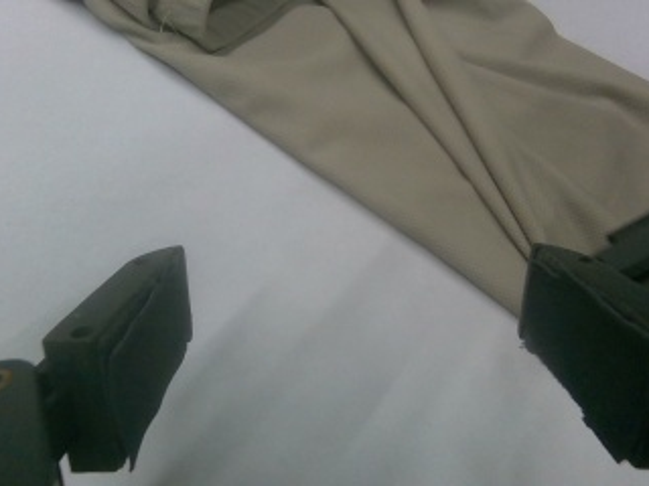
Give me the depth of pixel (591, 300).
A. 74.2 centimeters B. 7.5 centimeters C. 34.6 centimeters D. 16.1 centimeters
B
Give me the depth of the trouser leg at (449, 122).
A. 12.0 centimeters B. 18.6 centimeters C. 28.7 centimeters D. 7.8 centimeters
B
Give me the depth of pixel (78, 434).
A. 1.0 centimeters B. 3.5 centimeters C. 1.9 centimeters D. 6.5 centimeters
D
